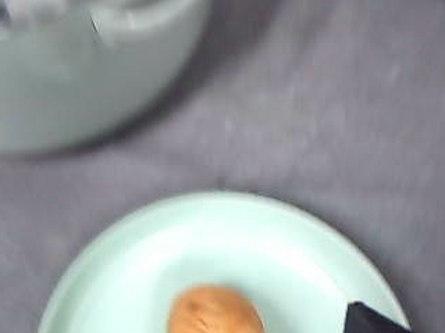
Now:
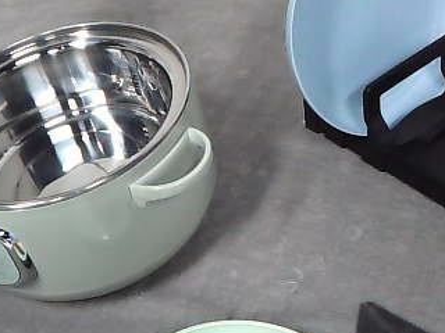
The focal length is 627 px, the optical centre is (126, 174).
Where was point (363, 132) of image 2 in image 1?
out of view
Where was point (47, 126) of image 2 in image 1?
out of view
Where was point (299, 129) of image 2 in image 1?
out of view
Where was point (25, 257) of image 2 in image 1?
out of view
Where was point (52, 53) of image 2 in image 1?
out of view
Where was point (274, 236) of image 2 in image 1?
[284, 75]
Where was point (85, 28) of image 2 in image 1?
out of view
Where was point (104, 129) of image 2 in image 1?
out of view
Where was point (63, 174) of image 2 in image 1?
out of view
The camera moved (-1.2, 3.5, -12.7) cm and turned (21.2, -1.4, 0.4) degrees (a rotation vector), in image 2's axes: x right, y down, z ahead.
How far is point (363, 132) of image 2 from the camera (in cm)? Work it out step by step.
Same point in image 1: out of view, so can't triangulate
Depth by eye ≈ 55.9 cm
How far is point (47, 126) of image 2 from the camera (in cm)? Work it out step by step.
Same point in image 1: out of view, so can't triangulate
Depth by eye ≈ 60.9 cm
